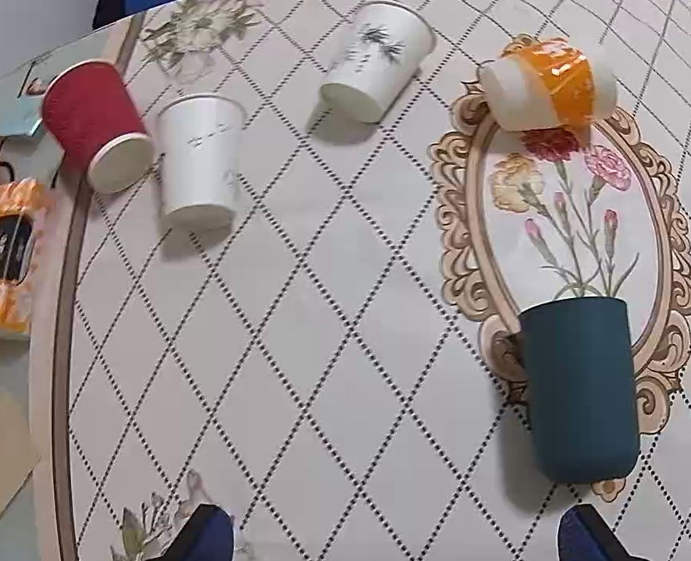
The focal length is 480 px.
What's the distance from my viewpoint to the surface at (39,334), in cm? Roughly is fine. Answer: The surface at (39,334) sits about 35 cm away.
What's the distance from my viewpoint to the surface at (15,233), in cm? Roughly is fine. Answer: The surface at (15,233) sits about 33 cm away.
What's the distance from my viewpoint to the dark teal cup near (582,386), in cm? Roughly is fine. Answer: The dark teal cup near (582,386) sits about 24 cm away.
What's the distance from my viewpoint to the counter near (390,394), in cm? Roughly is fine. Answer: The counter near (390,394) sits about 30 cm away.
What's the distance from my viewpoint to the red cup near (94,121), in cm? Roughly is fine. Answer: The red cup near (94,121) sits about 34 cm away.
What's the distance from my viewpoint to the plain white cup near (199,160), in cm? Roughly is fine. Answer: The plain white cup near (199,160) sits about 32 cm away.
